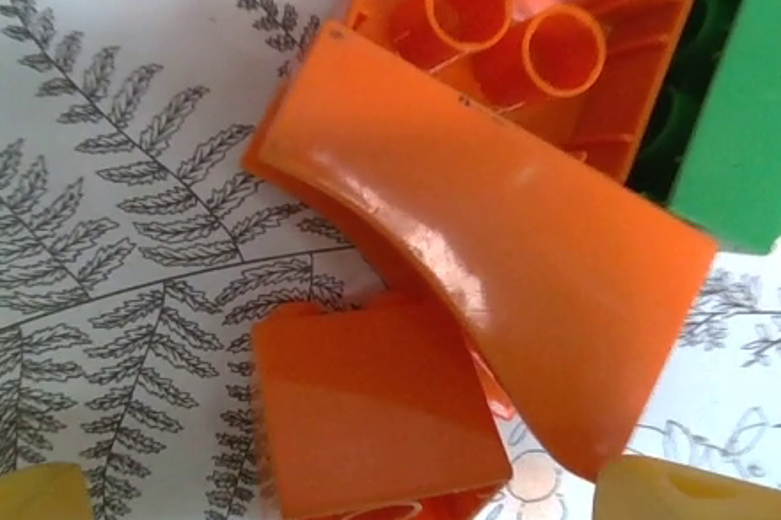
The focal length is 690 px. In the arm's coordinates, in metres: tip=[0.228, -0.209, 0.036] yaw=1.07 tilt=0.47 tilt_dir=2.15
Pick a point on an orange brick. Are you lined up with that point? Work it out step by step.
Orange brick: at (370, 430)
Spot straight below the gripper: (342, 490)
Gap right in the picture ~ 0.003 m
Gap up in the picture ~ 0.009 m
Picture right, in the arm's axes = (cos(yaw), sin(yaw)) = (cos(1.07), sin(1.07)) = (0.480, 0.877)
Picture up, in the arm's axes = (-sin(yaw), cos(yaw)) = (-0.877, 0.480)
Move = gap right * picture right + gap up * picture up = 0.003 * (0.480, 0.877) + 0.009 * (-0.877, 0.480) = (-0.006, 0.007) m
New position = tip + move = (0.228, -0.209) + (-0.006, 0.007) = (0.222, -0.202) m
Distance to move = sqrt((-0.006)**2 + 0.007**2) = 0.009 m
Lined up (within 0.02 m)? 0.009 < 0.02, so yes
